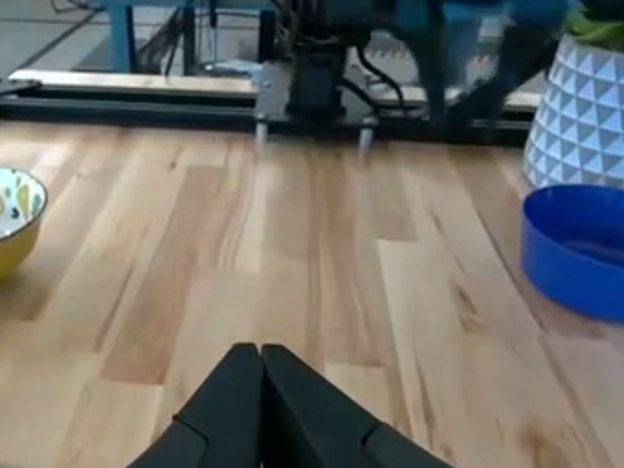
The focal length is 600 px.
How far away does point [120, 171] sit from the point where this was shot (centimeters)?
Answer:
54.5 centimeters.
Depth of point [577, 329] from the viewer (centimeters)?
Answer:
40.4 centimeters.
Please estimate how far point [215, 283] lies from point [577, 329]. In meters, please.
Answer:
0.235 meters.
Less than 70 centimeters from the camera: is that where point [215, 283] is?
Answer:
Yep.
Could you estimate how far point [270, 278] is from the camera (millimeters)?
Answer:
421 millimeters.
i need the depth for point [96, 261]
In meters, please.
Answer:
0.415 meters.
